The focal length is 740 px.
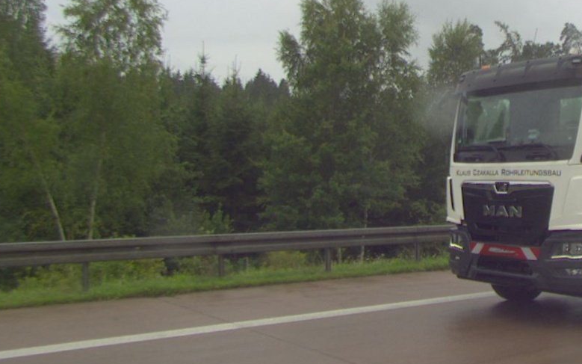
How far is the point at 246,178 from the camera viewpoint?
36764 mm

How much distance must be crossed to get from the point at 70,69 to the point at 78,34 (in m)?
1.29

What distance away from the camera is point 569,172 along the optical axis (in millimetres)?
7699

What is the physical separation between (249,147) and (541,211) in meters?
31.5

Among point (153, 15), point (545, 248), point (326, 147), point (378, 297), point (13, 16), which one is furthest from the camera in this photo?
point (13, 16)

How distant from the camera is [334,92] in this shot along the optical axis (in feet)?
103

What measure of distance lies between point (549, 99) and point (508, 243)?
2361 mm

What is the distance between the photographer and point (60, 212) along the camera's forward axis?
85.3 feet

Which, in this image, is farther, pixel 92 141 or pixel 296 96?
pixel 296 96

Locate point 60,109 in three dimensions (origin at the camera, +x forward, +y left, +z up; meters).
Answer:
(29.70, 8.35, 2.60)

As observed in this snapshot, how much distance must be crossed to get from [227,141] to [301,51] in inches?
226

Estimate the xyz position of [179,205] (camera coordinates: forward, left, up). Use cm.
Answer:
(3035, 418, -90)

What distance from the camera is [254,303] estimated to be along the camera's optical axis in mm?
9551

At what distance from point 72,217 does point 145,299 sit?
16.5 m

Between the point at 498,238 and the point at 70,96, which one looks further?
the point at 70,96

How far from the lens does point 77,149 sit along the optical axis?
2960cm

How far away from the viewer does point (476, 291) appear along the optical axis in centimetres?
863

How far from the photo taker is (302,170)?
101ft

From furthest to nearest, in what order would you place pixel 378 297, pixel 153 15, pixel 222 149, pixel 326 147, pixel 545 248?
pixel 222 149, pixel 326 147, pixel 153 15, pixel 378 297, pixel 545 248

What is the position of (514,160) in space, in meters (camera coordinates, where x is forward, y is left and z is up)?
(8.40, -2.62, 0.24)

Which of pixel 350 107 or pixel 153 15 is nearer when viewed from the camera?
pixel 153 15

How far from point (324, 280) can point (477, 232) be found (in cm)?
388

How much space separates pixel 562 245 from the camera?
25.6 ft
